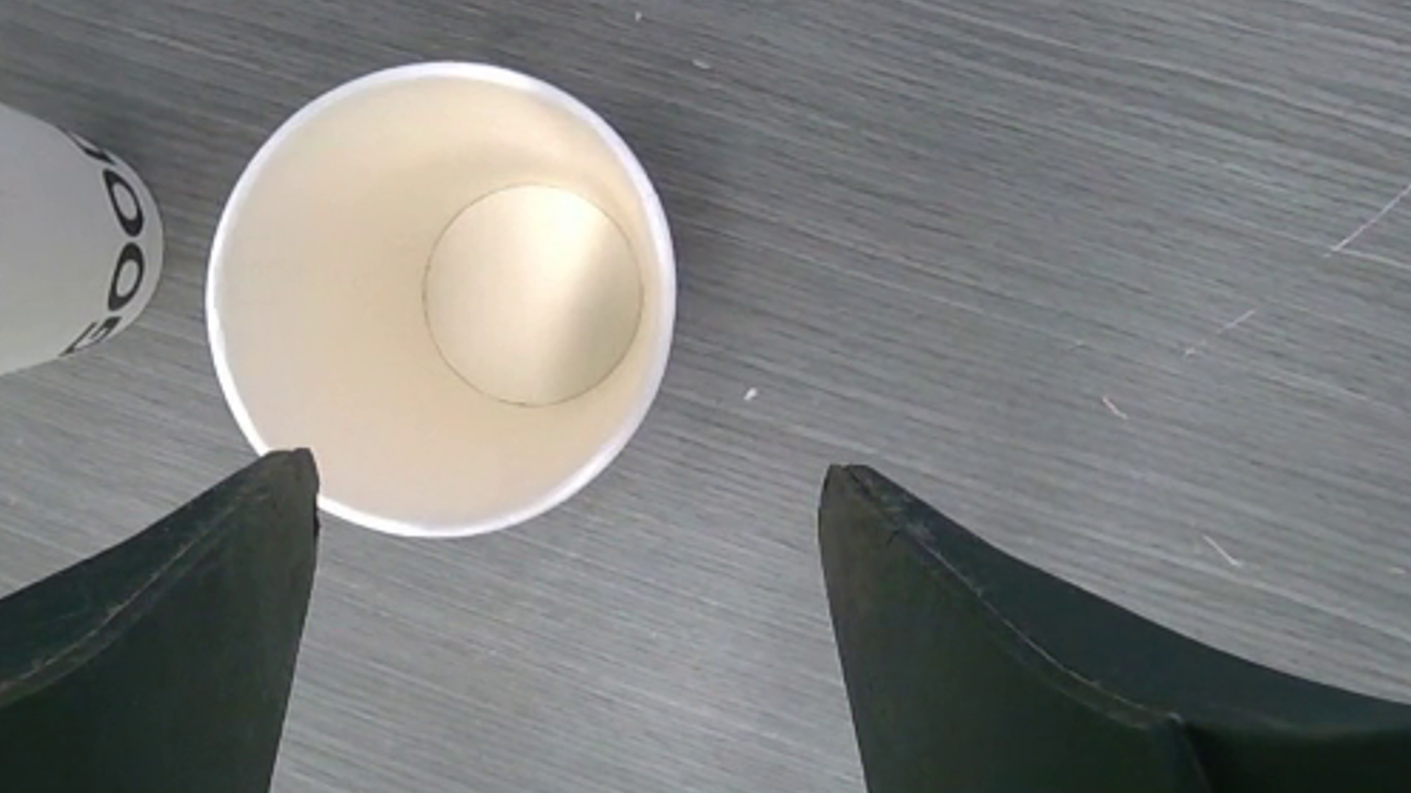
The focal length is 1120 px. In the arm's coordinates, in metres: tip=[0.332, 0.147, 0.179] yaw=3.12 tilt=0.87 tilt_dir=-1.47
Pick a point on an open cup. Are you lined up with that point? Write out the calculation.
Open cup: pixel (437, 298)
Where the gripper would land, going straight down: (609, 446)
Error right in the image ≈ -0.060 m
Error up in the image ≈ 0.030 m
Image right, in the arm's axes = (cos(yaw), sin(yaw)) = (cos(3.12), sin(3.12)) = (-1.000, 0.022)
Image up, in the arm's axes = (-sin(yaw), cos(yaw)) = (-0.022, -1.000)
Move = error right × image right + error up × image up = -0.060 × (-1.000, 0.022) + 0.030 × (-0.022, -1.000) = (0.059, -0.031) m
Goal = tip + move = (0.332, 0.147) + (0.059, -0.031) = (0.391, 0.116) m
Length of the move = √(0.059² + (-0.031)²) = 0.067 m
Lined up (within 0.02 m)? 0.067 ≥ 0.02, so no
